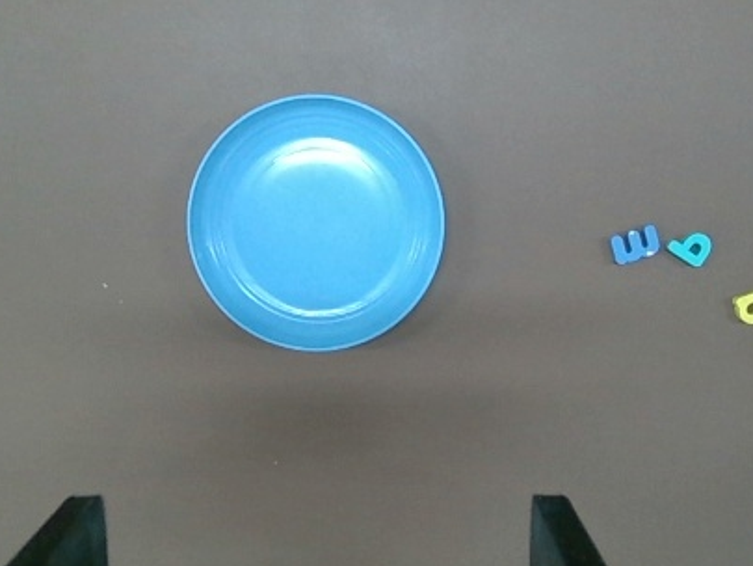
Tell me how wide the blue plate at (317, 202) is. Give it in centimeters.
I'd put it at 19.6 cm.
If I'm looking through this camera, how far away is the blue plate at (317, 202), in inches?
Maybe 22.3 in.
